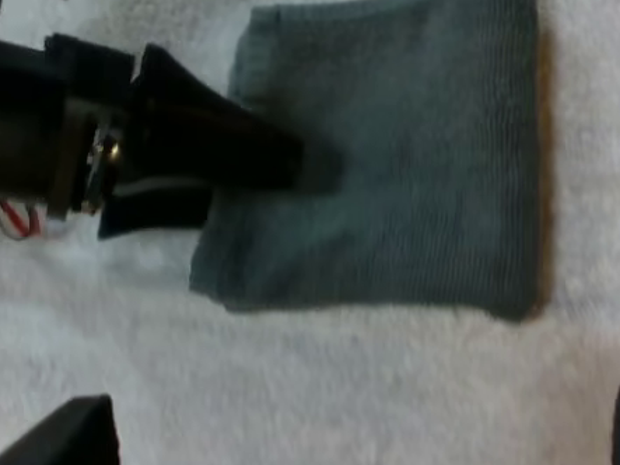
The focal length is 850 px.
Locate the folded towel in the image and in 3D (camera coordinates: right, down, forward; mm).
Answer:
(424, 144), at (51, -39, 380)

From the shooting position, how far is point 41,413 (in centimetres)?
43.3

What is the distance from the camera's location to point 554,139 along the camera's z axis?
1.182ft

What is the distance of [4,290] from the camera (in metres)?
0.459

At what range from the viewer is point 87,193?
322mm

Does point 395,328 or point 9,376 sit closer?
point 395,328

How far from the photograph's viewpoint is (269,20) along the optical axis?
0.404 meters

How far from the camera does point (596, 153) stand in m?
0.352

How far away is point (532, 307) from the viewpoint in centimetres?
34.7

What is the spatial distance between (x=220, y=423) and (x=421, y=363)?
0.100 meters

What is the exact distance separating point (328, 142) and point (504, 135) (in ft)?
0.273

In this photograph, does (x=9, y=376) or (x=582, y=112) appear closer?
(x=582, y=112)

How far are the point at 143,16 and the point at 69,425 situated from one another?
15.61 inches

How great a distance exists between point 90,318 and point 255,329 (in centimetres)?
9.4

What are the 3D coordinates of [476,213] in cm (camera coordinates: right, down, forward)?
(7.0, -0.8, 36.1)

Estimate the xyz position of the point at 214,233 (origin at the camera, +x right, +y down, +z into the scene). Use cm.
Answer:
(-4.4, 0.0, 39.7)

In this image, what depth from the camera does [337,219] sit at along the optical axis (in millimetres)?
389
